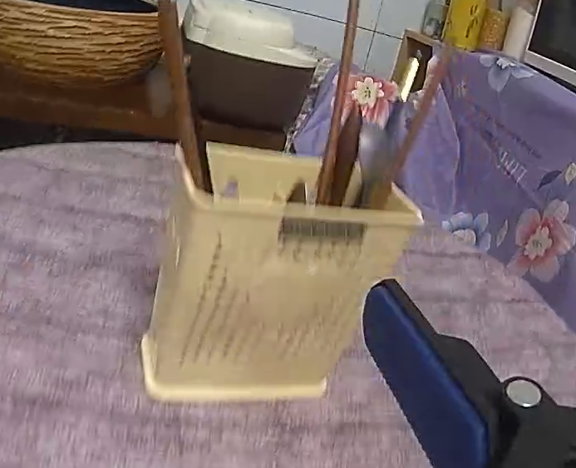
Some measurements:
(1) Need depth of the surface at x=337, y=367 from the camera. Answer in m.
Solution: ~0.397 m
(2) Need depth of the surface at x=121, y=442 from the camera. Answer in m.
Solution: ~0.278 m
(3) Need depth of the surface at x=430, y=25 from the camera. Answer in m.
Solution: ~1.322 m
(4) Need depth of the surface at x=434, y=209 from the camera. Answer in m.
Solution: ~1.047 m
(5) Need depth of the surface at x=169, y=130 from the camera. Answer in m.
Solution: ~0.792 m
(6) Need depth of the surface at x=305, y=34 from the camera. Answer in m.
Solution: ~1.266 m
